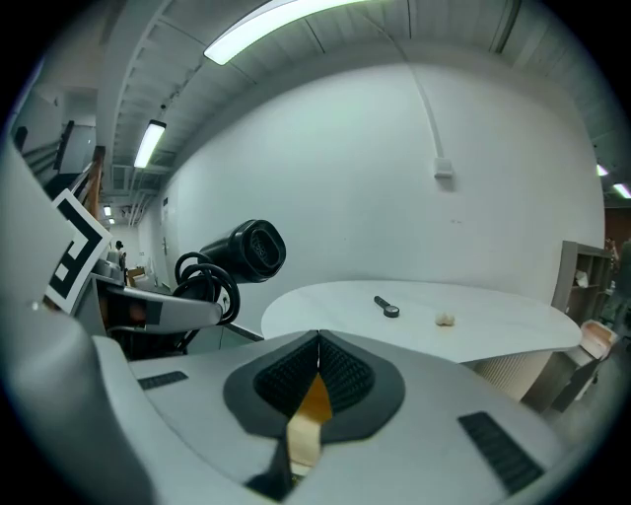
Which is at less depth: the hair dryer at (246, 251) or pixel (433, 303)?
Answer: The hair dryer at (246, 251)
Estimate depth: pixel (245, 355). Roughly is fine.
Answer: About 7 cm
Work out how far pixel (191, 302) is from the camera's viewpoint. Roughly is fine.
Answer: About 11 cm
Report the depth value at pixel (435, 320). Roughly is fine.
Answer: About 35 cm
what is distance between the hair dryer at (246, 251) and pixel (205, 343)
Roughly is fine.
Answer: About 182 cm
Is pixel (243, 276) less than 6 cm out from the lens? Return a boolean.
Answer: False
